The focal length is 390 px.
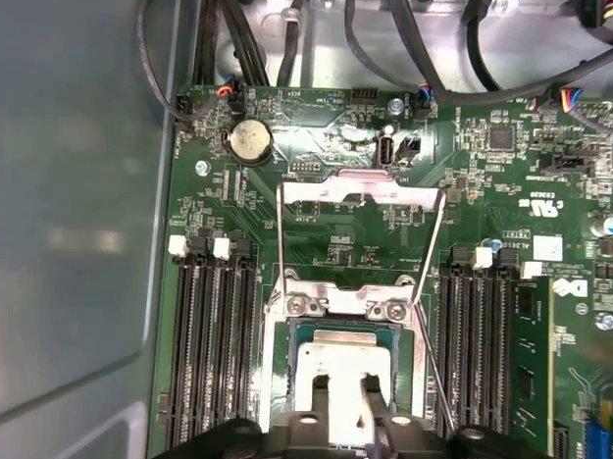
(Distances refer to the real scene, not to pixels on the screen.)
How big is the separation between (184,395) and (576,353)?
18.3cm

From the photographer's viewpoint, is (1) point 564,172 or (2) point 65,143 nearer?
(2) point 65,143

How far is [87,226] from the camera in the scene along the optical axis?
13.3cm

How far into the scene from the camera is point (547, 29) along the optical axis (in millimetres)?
209

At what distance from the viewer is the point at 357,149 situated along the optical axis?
0.192 meters

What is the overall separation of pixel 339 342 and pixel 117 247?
0.103 meters

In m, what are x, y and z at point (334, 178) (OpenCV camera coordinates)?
(0.010, -0.018, 0.138)

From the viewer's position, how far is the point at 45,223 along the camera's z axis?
0.368ft

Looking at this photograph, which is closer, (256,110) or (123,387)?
(123,387)

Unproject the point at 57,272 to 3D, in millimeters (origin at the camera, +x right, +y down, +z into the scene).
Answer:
(-77, 13, 118)

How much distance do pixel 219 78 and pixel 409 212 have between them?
0.418ft

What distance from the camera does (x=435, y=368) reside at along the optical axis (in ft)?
0.582

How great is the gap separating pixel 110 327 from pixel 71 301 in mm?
28

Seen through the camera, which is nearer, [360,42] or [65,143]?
[65,143]

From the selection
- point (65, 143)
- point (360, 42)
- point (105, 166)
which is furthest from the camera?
point (360, 42)

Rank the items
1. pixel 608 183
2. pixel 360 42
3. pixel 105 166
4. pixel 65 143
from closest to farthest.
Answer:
pixel 65 143 < pixel 105 166 < pixel 608 183 < pixel 360 42

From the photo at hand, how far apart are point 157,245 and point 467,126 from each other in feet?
0.530

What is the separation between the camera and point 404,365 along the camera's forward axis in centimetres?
17.7

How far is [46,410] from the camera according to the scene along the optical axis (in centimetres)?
11.6

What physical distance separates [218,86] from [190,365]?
13.9cm

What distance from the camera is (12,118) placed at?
0.099 metres

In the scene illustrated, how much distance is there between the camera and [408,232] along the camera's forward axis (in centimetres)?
18.7

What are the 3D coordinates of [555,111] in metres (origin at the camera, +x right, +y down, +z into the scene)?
(0.122, -0.058, 0.191)
